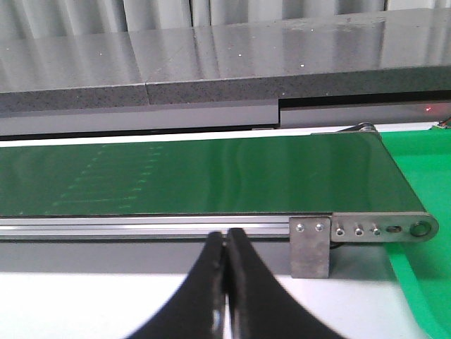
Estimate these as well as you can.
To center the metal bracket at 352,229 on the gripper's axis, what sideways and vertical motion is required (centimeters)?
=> right: 10.2 cm and down: 7.7 cm
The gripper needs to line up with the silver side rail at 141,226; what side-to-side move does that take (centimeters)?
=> left: 7.5 cm
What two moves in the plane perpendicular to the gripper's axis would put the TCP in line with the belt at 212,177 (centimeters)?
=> left: 1.3 cm and down: 6.6 cm
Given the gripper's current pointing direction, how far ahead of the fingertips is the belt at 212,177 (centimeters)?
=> 22.2 cm
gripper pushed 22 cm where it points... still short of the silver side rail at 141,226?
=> no
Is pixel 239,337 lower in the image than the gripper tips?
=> yes
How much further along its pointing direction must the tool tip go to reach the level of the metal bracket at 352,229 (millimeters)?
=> 142 mm
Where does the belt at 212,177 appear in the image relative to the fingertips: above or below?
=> above
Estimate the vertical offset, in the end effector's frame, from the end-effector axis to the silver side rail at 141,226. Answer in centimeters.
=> down: 9.2 cm
